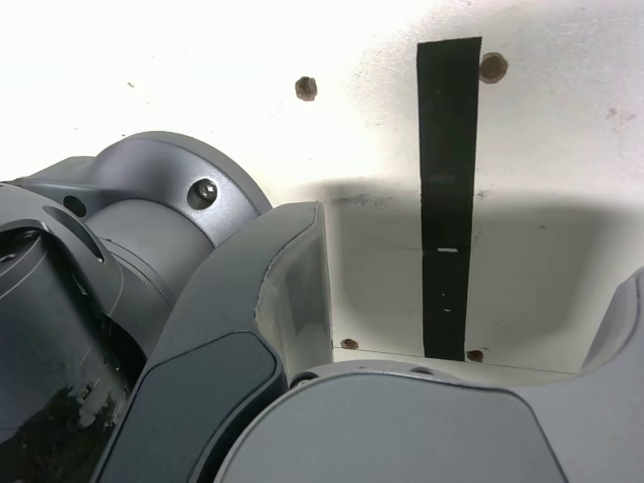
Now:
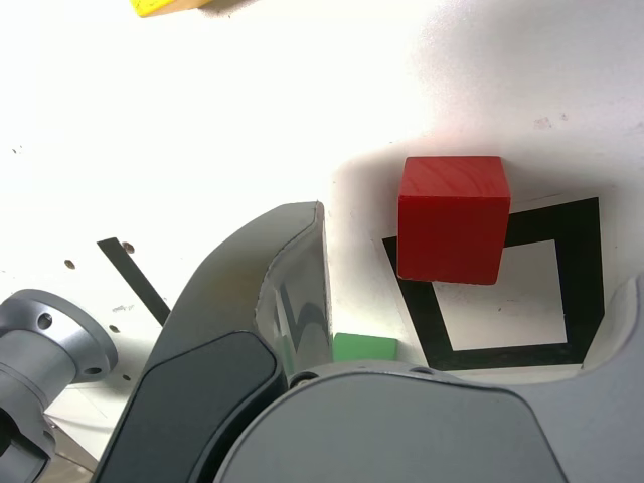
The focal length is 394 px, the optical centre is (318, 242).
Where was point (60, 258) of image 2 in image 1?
[293, 70]
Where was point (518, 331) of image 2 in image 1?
out of view
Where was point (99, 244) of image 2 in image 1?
[420, 48]
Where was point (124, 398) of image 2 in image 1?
hidden
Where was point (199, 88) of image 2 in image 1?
out of view
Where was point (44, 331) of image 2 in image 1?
[195, 214]
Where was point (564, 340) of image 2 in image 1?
out of view
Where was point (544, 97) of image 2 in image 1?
out of view
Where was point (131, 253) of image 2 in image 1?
[489, 82]
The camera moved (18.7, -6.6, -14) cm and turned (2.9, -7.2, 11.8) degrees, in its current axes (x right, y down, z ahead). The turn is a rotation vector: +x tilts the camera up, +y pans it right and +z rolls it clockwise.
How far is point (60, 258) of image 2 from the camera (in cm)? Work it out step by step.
Same point in image 1: (293, 70)
Lens distortion: small
Corrected for the turn = (293, 70) rotated by (-2.9, 7.2, -11.8) degrees = (310, 97)
Parallax in x = 310 - 60 = 250 px
Pixels from centre = 310 - 318 = -8 px
Depth = (focal length * move right - pixels from centre * move ahead) / parallax = (394 * 18.7 - (-8) * (-14)) / 250 = (7367.8 - 112) / 250 = 7255.8 / 250 = 29.0 cm
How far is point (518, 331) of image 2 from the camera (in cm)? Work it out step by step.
Same point in image 1: out of view, so can't triangulate
Estimated depth: about 21.9 cm
